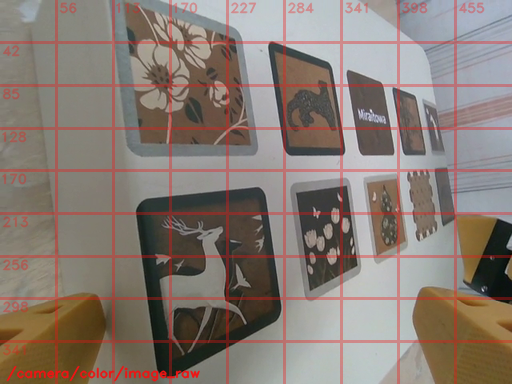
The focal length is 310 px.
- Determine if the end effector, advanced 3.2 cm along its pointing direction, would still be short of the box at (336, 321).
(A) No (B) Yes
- A
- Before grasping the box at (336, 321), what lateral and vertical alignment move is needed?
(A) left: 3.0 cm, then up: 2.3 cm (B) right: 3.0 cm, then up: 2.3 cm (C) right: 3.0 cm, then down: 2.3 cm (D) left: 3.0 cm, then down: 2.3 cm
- C
